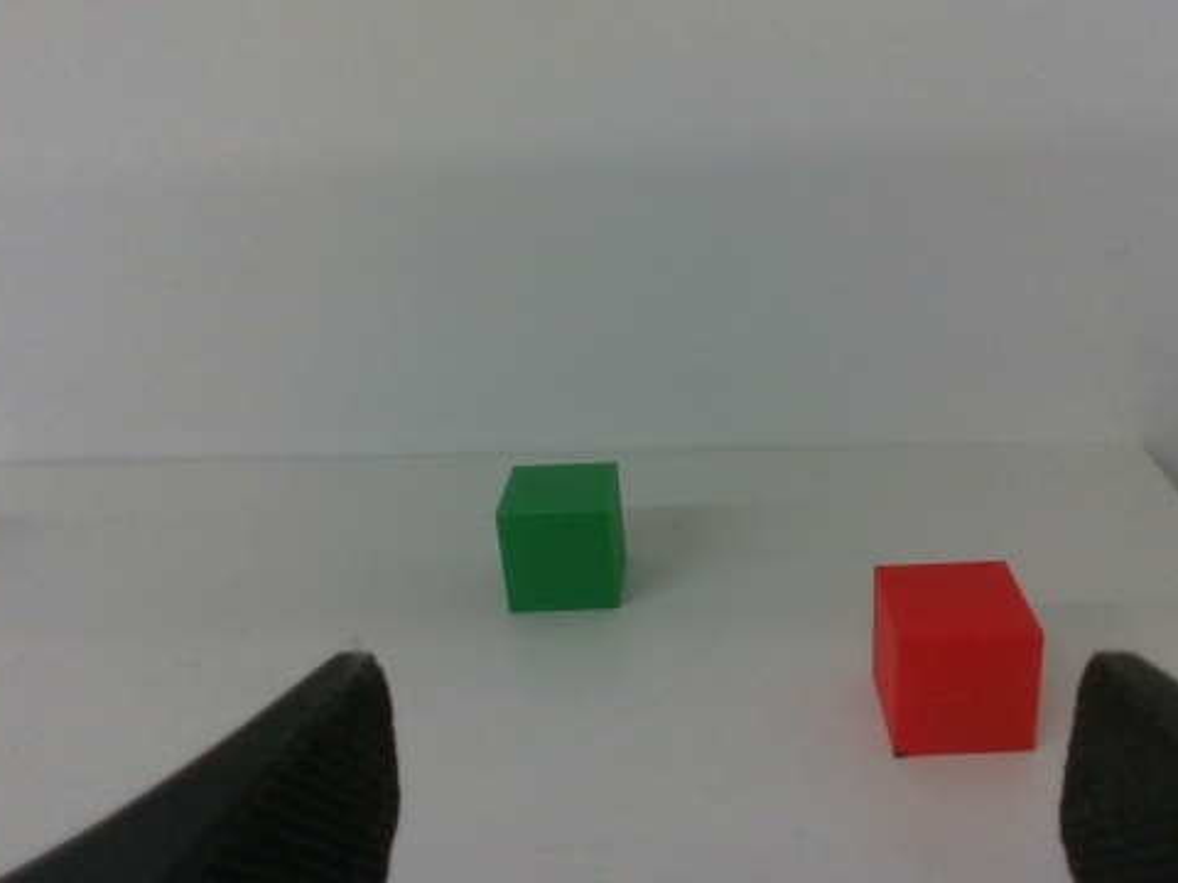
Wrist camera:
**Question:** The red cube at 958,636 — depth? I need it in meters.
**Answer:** ~0.375 m

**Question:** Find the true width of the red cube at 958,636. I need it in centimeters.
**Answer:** ~5.9 cm

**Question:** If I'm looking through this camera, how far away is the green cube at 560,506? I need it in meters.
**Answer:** ~0.484 m

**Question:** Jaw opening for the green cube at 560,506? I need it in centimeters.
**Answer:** ~5.4 cm

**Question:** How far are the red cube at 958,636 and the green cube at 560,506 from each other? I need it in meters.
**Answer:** ~0.186 m

